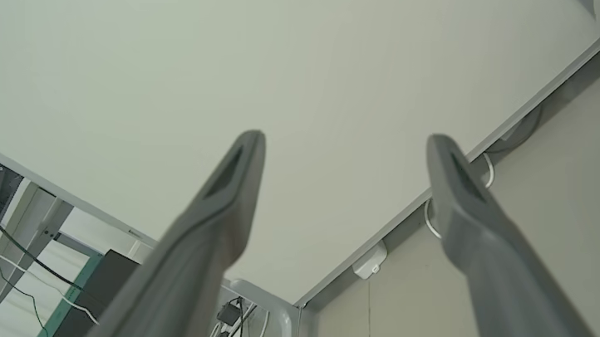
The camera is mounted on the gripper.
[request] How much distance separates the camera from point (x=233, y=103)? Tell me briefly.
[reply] Close to 0.777 meters.
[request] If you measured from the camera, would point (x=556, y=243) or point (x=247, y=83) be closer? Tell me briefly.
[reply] That would be point (x=556, y=243).
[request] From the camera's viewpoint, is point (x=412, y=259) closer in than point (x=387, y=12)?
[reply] no
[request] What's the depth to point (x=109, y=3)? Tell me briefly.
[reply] Maybe 0.690 meters.
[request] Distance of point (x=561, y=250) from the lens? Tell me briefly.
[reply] Somewhere near 0.604 meters.
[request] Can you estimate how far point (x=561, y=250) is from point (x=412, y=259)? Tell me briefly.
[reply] About 0.348 meters, straight-line.
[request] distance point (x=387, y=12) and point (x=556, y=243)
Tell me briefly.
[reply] Somewhere around 0.467 meters.
